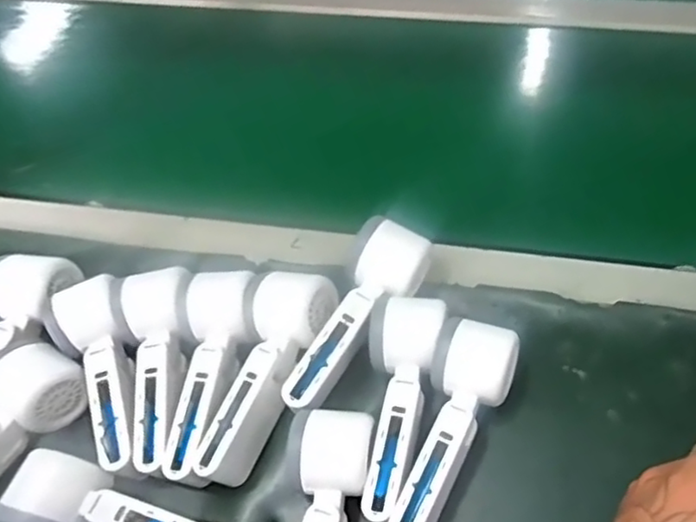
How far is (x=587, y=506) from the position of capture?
402 millimetres

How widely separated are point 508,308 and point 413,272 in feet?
0.27

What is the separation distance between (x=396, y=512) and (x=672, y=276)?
0.950 feet

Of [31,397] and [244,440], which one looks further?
[31,397]

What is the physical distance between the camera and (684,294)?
47.4 centimetres

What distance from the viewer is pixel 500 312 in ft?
1.64

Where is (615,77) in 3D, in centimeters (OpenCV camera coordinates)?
(32.0, -21.7, 73.8)

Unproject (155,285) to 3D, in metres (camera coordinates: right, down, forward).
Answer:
(-0.146, 0.024, 0.545)

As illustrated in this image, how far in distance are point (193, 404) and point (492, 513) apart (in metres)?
0.23

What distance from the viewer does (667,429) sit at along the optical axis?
0.42 meters

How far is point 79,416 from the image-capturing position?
1.713ft

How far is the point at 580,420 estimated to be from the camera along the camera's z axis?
43.7 centimetres

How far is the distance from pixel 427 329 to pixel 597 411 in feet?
0.46

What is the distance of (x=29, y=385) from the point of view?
53.0 centimetres

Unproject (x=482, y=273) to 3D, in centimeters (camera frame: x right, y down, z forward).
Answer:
(11.5, 1.2, 52.3)

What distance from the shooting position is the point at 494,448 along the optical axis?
440 mm

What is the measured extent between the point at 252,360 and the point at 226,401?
35mm

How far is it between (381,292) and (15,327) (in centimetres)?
29.7

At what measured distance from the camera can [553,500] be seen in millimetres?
409
